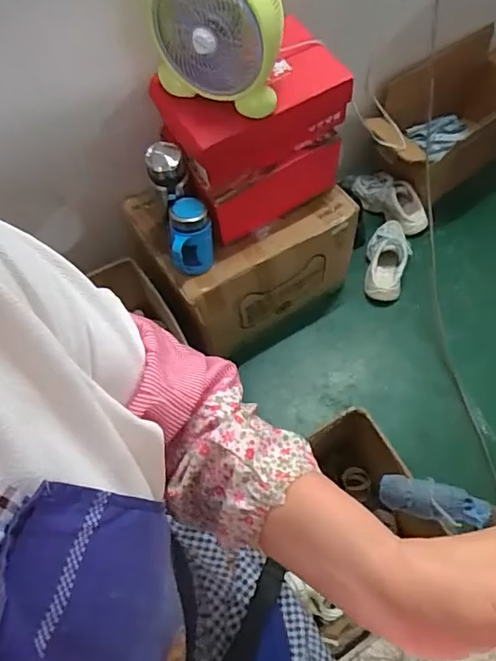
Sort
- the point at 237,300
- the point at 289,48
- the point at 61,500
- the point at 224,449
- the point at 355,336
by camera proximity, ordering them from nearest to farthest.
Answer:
the point at 61,500 → the point at 224,449 → the point at 289,48 → the point at 237,300 → the point at 355,336

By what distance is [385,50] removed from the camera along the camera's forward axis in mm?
1660

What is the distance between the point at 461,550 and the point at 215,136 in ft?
2.802

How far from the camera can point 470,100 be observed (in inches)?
58.06

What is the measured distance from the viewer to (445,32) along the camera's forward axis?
1520 millimetres

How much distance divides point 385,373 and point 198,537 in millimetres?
829

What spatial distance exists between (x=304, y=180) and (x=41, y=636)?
0.984 m

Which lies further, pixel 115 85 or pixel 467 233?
pixel 467 233

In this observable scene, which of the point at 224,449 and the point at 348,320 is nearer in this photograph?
the point at 224,449

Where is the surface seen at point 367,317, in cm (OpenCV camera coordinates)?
(31.5, -3.3, 133.3)

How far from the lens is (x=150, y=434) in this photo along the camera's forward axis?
0.304 meters

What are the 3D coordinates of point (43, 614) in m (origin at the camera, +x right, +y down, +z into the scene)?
(-0.088, 0.122, 0.221)

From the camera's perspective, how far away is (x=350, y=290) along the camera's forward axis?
1.393m

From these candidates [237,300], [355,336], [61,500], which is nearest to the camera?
[61,500]

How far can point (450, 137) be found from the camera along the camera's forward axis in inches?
55.58

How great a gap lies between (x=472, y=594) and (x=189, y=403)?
198 mm

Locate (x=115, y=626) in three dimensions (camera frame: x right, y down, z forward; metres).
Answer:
(-0.066, 0.149, 0.257)

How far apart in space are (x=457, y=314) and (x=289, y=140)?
2.082ft

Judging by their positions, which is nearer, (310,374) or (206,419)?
(206,419)

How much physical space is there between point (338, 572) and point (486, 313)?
44.91 inches

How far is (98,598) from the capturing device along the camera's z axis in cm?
24.7

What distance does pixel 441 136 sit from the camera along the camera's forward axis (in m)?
1.424

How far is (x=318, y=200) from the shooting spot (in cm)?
113.6
